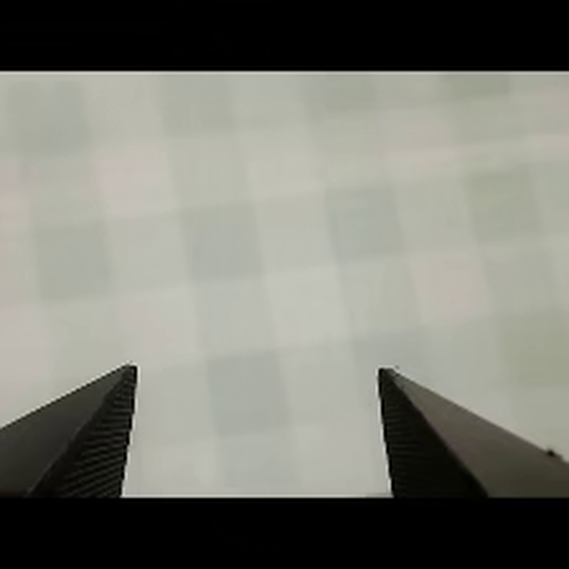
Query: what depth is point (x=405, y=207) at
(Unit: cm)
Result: 32.6
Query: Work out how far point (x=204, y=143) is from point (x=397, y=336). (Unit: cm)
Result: 14.4
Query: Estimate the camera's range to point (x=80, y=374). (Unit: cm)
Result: 31.0
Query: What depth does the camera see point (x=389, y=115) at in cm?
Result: 33.0
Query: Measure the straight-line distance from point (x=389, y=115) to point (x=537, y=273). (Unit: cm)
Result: 11.6
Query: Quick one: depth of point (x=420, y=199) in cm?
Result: 32.7
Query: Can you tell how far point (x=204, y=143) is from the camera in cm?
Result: 32.2
